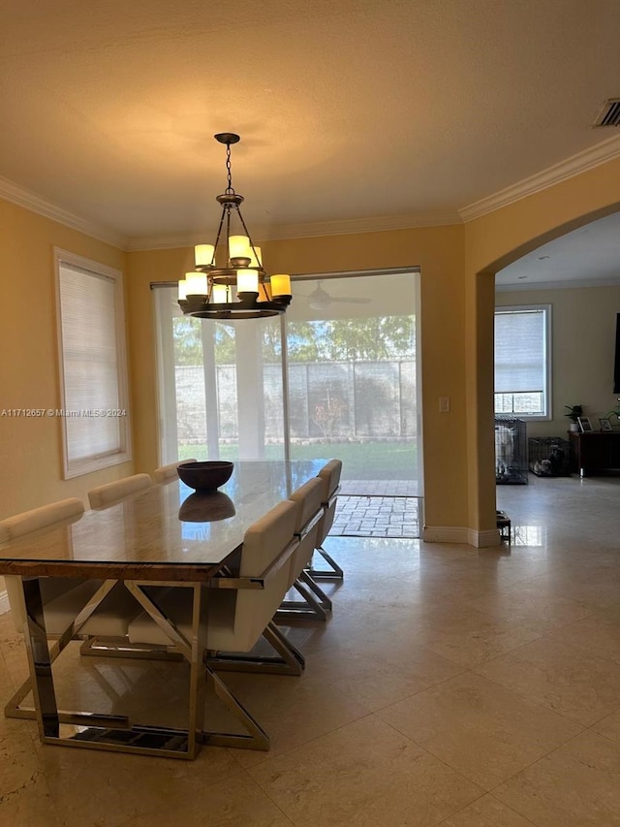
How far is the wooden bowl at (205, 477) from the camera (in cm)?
302.5
